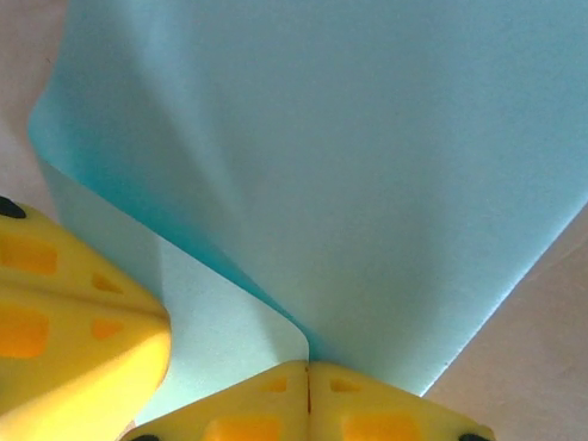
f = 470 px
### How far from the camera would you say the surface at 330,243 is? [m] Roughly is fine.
~0.08 meters

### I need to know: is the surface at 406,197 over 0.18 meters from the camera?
Nope

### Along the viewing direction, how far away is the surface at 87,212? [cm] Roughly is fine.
~11 centimeters

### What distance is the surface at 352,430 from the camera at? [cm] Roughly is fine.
~7 centimeters

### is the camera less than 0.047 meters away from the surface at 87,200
Nope

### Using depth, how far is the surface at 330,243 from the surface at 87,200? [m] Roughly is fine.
~0.06 meters

